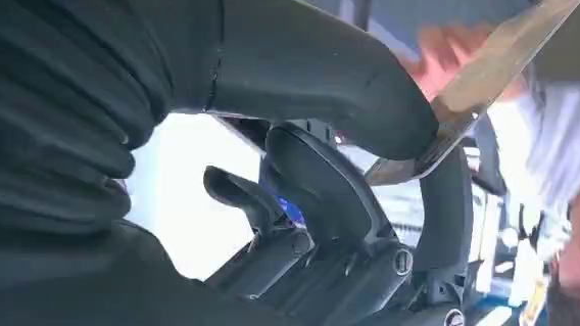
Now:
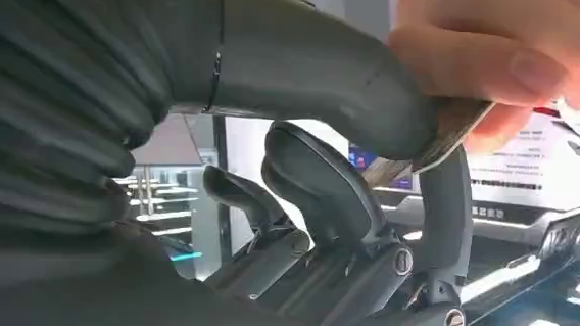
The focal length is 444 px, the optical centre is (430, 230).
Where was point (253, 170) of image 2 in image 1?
[154, 196]
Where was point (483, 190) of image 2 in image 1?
hidden
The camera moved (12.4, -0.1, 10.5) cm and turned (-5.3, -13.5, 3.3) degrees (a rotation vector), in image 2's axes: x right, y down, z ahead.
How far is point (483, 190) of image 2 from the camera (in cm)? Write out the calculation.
In image 1: hidden, so can't triangulate
Estimated depth ≈ 708.8 cm
